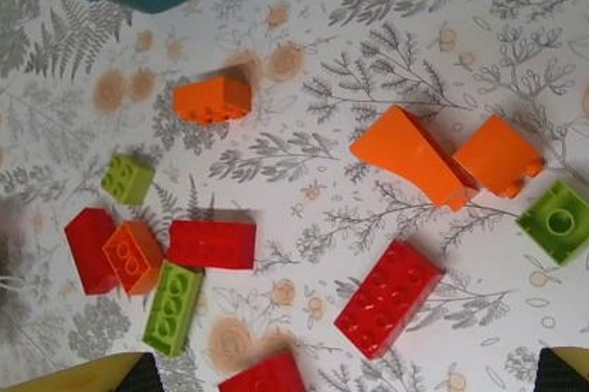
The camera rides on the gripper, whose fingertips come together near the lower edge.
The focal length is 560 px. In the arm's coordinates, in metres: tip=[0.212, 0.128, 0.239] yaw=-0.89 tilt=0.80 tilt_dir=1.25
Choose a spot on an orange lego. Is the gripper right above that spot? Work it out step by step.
Orange lego: at (397, 145)
Where the gripper would land: (560, 308)
Offset right in the picture ≈ -0.073 m
Offset up in the picture ≈ 0.091 m
Picture right, in the arm's axes = (cos(yaw), sin(yaw)) = (cos(-0.89), sin(-0.89)) = (0.629, -0.777)
Picture up, in the arm's axes = (-sin(yaw), cos(yaw)) = (0.777, 0.629)
Move = offset right * picture right + offset up * picture up = -0.073 * (0.629, -0.777) + 0.091 * (0.777, 0.629) = (0.025, 0.114) m
Goal = tip + move = (0.212, 0.128) + (0.025, 0.114) = (0.237, 0.242) m
Distance to move = sqrt(0.025^2 + 0.114^2) = 0.117 m
Lined up (within 0.02 m)? 0.117 >= 0.02, so no
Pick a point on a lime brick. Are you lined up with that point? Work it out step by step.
Lime brick: at (173, 306)
Where the gripper would land: (560, 308)
Offset right in the picture ≈ -0.261 m
Offset up in the picture ≈ 0.002 m
Picture right, in the arm's axes = (cos(yaw), sin(yaw)) = (cos(-0.89), sin(-0.89)) = (0.629, -0.777)
Picture up, in the arm's axes = (-sin(yaw), cos(yaw)) = (0.777, 0.629)
Move = offset right * picture right + offset up * picture up = -0.261 * (0.629, -0.777) + 0.002 * (0.777, 0.629) = (-0.163, 0.204) m
Goal = tip + move = (0.212, 0.128) + (-0.163, 0.204) = (0.049, 0.332) m
Distance to move = sqrt((-0.163)^2 + 0.204^2) = 0.261 m
Lined up (within 0.02 m)? 0.261 >= 0.02, so no
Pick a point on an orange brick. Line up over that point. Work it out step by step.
Orange brick: at (132, 249)
Where the gripper would land: (560, 308)
Offset right in the picture ≈ -0.296 m
Offset up in the picture ≈ 0.044 m
Picture right, in the arm's axes = (cos(yaw), sin(yaw)) = (cos(-0.89), sin(-0.89)) = (0.629, -0.777)
Picture up, in the arm's axes = (-sin(yaw), cos(yaw)) = (0.777, 0.629)
Move = offset right * picture right + offset up * picture up = -0.296 * (0.629, -0.777) + 0.044 * (0.777, 0.629) = (-0.152, 0.258) m
Goal = tip + move = (0.212, 0.128) + (-0.152, 0.258) = (0.060, 0.386) m
Distance to move = sqrt((-0.152)^2 + 0.258^2) = 0.299 m
Lined up to begin with (within 0.02 m)? 0.299 >= 0.02, so no
